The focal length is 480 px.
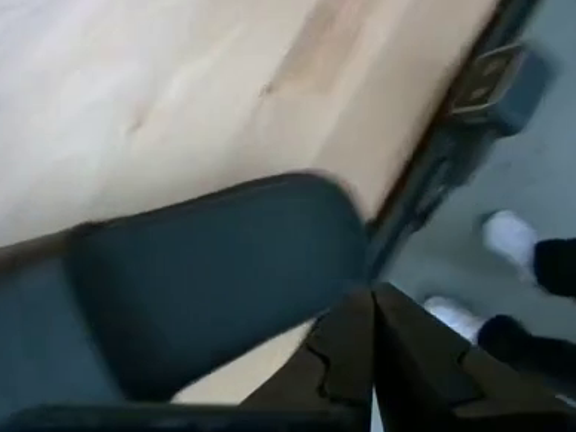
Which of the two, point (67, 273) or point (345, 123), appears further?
point (345, 123)

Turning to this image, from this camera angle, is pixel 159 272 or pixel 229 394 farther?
pixel 229 394

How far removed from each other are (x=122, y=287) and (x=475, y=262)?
1063mm

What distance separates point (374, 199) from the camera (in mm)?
300

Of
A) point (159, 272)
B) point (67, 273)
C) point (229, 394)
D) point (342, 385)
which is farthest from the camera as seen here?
point (229, 394)

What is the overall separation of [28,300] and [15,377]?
33 mm

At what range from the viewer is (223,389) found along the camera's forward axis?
290 mm

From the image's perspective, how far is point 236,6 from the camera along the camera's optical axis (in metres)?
0.275

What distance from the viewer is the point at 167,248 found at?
24.4cm

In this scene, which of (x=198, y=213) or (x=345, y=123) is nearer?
(x=198, y=213)

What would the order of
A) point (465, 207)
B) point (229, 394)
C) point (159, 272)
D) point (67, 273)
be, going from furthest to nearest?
1. point (465, 207)
2. point (229, 394)
3. point (159, 272)
4. point (67, 273)

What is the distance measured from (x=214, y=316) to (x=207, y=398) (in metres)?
0.070

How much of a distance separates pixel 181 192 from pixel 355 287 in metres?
0.111

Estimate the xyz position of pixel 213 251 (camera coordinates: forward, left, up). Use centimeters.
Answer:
(24.8, 3.8, -1.8)

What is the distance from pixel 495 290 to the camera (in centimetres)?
115.5

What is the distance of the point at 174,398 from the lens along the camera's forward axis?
247 mm

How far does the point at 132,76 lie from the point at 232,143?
0.064 m

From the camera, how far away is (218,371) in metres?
0.288

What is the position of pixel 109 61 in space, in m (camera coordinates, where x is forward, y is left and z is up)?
(0.263, 0.096, 0.083)

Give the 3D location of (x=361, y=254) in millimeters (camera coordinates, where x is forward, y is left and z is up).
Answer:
(262, -40, -21)

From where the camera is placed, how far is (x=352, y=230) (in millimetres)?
261

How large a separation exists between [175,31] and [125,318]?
15.6cm

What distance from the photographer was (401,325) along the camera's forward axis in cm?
7.8
